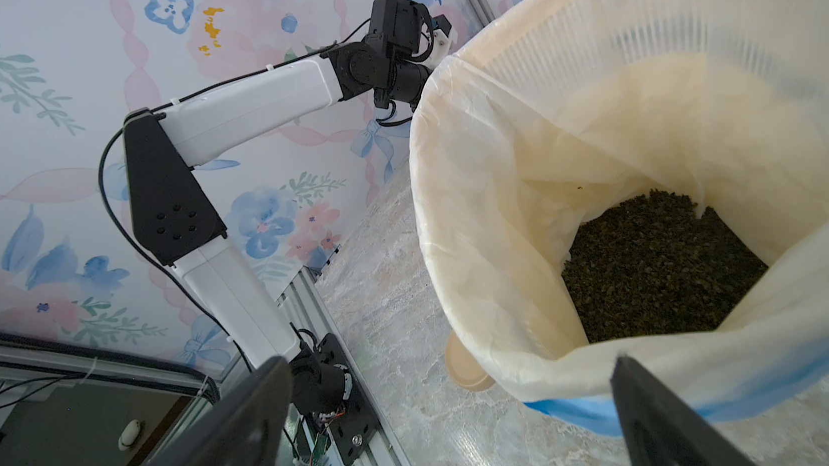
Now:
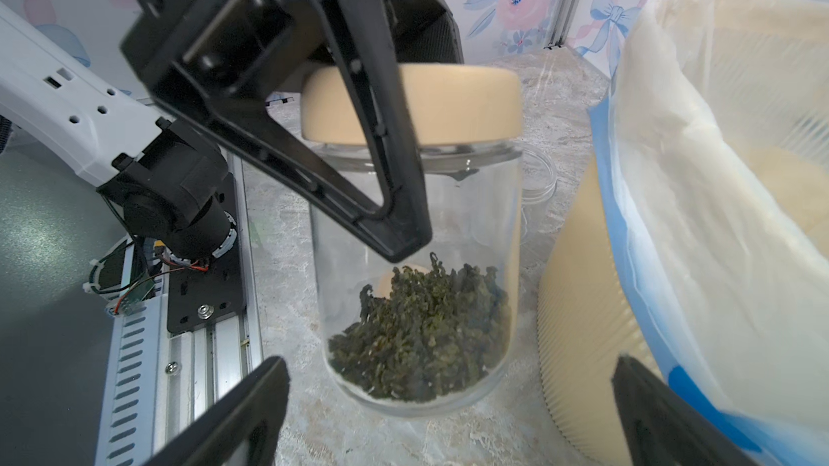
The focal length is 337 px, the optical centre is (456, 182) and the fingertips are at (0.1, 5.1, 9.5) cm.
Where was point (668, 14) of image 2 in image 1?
[441, 97]
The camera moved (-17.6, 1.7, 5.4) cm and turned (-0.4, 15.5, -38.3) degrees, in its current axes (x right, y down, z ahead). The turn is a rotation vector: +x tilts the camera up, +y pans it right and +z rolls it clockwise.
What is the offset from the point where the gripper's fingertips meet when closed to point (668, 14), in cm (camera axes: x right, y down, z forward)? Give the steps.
Same point in image 1: (441, 97)
Lens distortion: small
Corrected for the turn = (441, 97) rotated by (0.4, -15.5, 38.3) degrees = (413, 72)
Parallax in x = 413 - 668 = -255 px
Pixels from centre = 413 - 456 = -43 px
Depth = (focal length * move right - pixels from centre * move ahead) / parallax = (337 * (-17.6) - (-43) * 5.4) / (-255) = (-5931.2 - (-232.2)) / (-255) = -5699 / (-255) = 22.3 cm
Right of the camera: about 14.1 cm
Down from the camera: about -10.5 cm
From the fingertips = (right, down, depth) - fingertips = (14.1, -10.5, 22.3) - (0.1, 5.1, 9.5) = (14.0, -15.6, 12.8) cm
Would closing now pinch that exact spot? no
